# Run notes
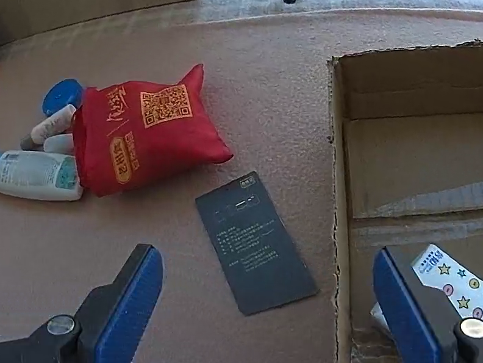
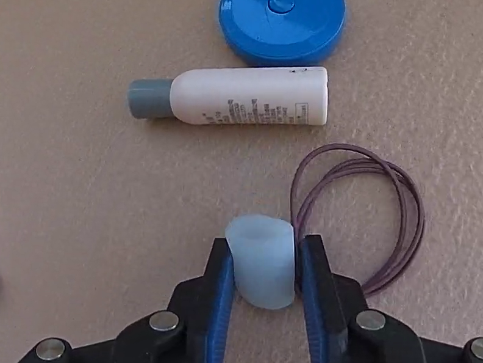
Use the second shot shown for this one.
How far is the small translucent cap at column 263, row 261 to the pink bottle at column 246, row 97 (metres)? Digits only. 0.053
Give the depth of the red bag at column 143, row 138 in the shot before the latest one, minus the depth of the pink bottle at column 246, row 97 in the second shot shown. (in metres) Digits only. 0.131
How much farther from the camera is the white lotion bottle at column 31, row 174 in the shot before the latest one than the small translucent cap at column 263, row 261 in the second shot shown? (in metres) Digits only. 0.181
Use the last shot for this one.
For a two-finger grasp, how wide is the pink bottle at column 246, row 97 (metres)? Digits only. 0.019
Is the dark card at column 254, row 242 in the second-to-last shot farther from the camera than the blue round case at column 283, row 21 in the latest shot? Yes
